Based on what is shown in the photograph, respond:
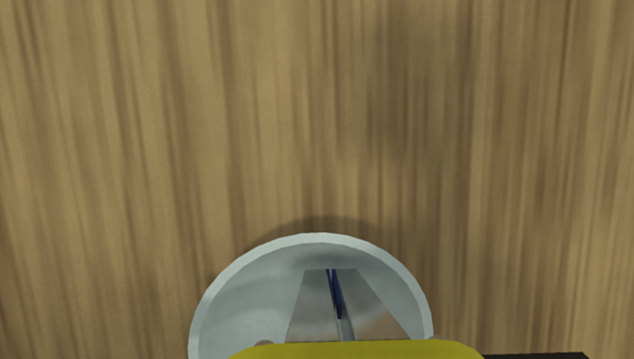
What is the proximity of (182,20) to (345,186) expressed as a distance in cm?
7.2

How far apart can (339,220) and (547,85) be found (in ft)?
0.277

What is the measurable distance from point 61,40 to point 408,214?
4.80 inches

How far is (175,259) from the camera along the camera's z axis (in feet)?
0.419

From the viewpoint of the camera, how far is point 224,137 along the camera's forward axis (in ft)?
0.397

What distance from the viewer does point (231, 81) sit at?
11.8 cm

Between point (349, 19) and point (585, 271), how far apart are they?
0.423ft

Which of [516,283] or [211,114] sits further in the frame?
[516,283]

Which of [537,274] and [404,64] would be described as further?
[537,274]

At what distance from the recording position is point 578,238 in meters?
0.141

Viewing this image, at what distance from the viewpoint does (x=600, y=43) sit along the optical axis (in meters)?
0.126

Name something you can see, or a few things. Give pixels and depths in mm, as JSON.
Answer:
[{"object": "bowl", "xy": [274, 286], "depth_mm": 129}]

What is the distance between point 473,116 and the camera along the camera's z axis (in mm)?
127

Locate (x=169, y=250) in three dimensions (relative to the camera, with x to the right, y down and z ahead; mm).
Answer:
(-50, 24, 127)

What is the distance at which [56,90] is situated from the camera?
0.113 meters

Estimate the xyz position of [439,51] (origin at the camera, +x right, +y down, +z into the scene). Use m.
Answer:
(0.040, -0.042, 0.122)

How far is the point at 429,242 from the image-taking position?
0.445 feet
